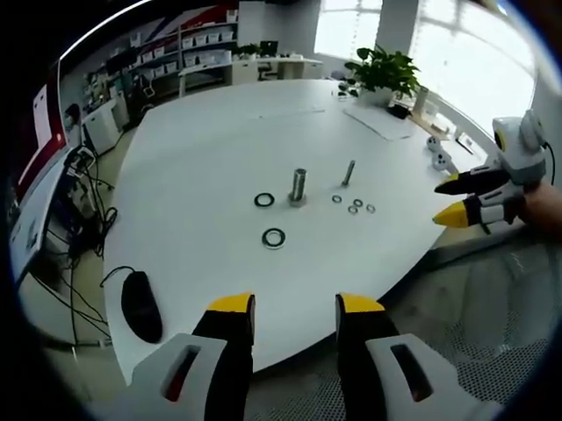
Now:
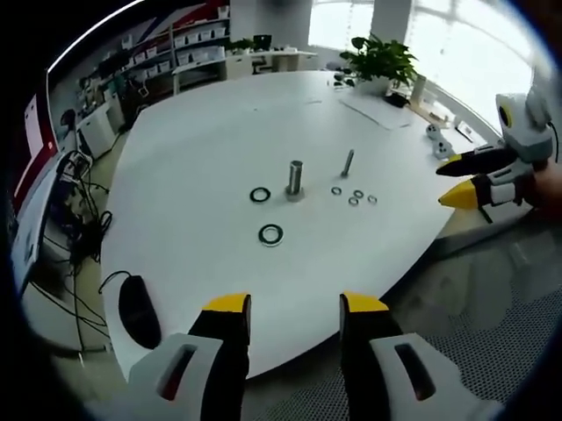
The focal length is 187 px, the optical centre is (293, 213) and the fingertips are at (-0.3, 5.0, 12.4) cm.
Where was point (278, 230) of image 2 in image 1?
[280, 234]
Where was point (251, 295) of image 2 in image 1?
[255, 295]
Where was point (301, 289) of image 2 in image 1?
[301, 291]
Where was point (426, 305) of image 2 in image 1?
[421, 315]
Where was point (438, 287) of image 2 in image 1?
[434, 297]
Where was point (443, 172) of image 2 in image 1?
[439, 190]
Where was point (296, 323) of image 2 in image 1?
[296, 322]
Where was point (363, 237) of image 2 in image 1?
[361, 244]
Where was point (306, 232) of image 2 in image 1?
[307, 237]
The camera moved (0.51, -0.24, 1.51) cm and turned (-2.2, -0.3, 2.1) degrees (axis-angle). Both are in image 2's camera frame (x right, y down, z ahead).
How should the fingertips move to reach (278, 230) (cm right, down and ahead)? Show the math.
Match in image 1: (280, 234)
Lens distortion: small
With the camera's turn undone = (280, 234) rotated by (2.2, 0.3, -2.1) degrees = (282, 227)
Shift in x = 282 - 278 = 4 px, too small to triangulate
Estimated depth ≈ 27.3 cm
Right of the camera = (x - centre x) · depth / focal length = (278 - 293) · 27.3 / 187 = -2.2 cm
Down from the camera = (y - centre y) · depth / focal length = (230 - 213) · 27.3 / 187 = 2.5 cm
From the fingertips = (right, down, depth) - fingertips = (-2.2, 2.5, 27.3) - (-0.3, 5.0, 12.4) = (-1.9, -2.5, 14.9) cm
Between the fingers? no
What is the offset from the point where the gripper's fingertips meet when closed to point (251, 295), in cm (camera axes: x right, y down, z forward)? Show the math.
Match in image 1: (255, 295)
Lens distortion: small
With the camera's turn undone = (255, 295) rotated by (2.2, 0.3, -2.1) degrees = (259, 288)
Shift in x = 259 - 251 = 8 px, too small to triangulate
Estimated depth ≈ 21.6 cm
Right of the camera ≈ -5.3 cm
Down from the camera ≈ 10.3 cm
From the fingertips = (right, down, depth) - fingertips = (-5.3, 10.3, 21.6) - (-0.3, 5.0, 12.4) = (-5.0, 5.3, 9.2) cm
Between the fingers? no
